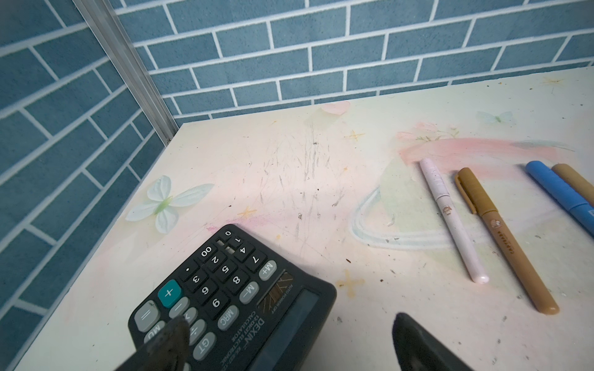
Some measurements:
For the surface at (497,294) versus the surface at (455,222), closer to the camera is the surface at (497,294).
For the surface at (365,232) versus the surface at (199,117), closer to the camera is the surface at (365,232).
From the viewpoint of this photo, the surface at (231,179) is 0.300m away.
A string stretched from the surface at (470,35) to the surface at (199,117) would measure 0.503m.
